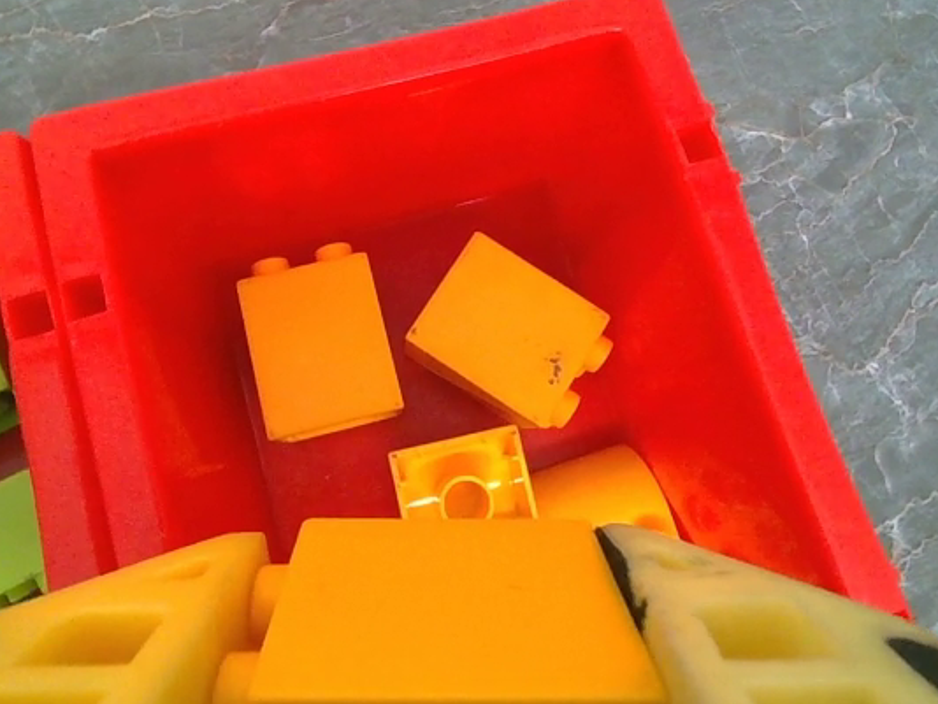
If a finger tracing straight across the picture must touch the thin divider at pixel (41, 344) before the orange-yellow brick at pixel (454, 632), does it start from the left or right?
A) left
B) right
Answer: A) left
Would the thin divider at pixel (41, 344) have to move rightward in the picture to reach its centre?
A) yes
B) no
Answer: A) yes
